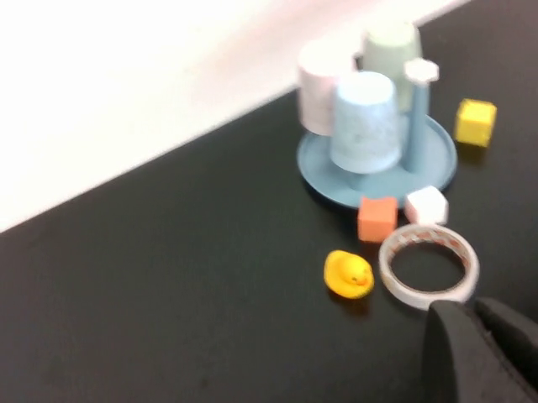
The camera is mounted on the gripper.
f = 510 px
Q1. Supposing the image were spun a quarter turn twice, would the light blue cup lie to the left or right of the yellow cube at column 475, row 121?
A1. right

Q2. If y increases upward from the bottom of the image, is the y of the tape roll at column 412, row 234 minus the y of the yellow cube at column 475, row 121 positive or negative?
A2. negative

Q3. In an unmirrored copy of the camera image, which side of the yellow cube at column 475, row 121 would the light blue cup appear on: left or right?
A3. left

Q4. A crop window starts centred on the image; to bring it closer to the tape roll, should it slide right or left?
A4. right

